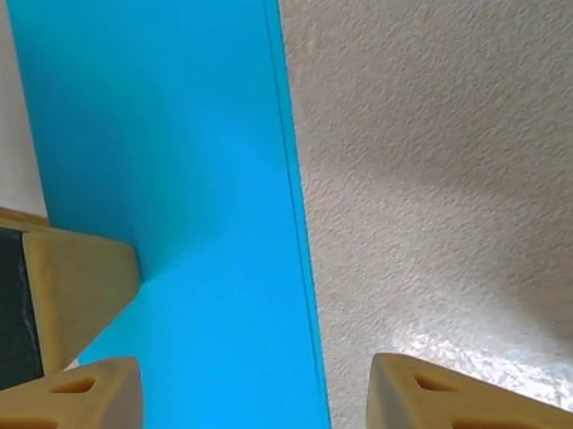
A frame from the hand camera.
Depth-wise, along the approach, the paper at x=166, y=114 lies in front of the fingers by 3 inches.
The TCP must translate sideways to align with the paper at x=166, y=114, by 1 inch to the left.
